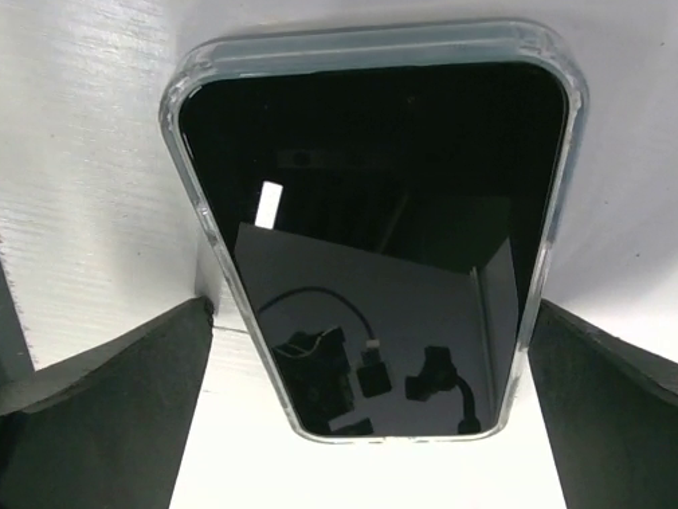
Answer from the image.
The spot at pixel (451, 433) lies at roughly 17 cm from the camera.
Seen from the camera, the spot at pixel (571, 54) lies at a depth of 9 cm.
From where the picture was taken, the spot at pixel (278, 8) is about 9 cm away.
The camera's distance to the spot at pixel (266, 284) comes out to 13 cm.
The distance of the spot at pixel (427, 314) from the spot at pixel (278, 8) is about 8 cm.
The depth of the spot at pixel (630, 198) is 11 cm.
In the real scene, the spot at pixel (266, 284) and the spot at pixel (571, 54) are separated by 8 cm, point to point.
